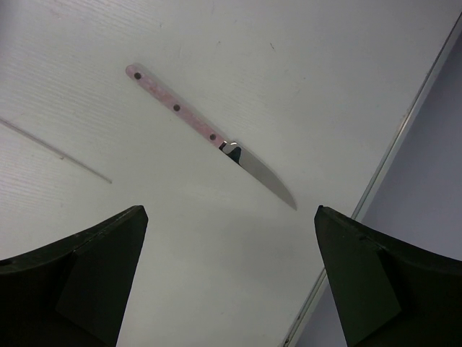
**Question:** Sideways adjustment for the silver knife at (233, 150)? In centimeters, please.
**Answer:** 0.4 centimeters right

**Question:** After going 8.3 centimeters forward, am I still short of the silver knife at (233, 150)?
a: No
b: Yes
**Answer:** b

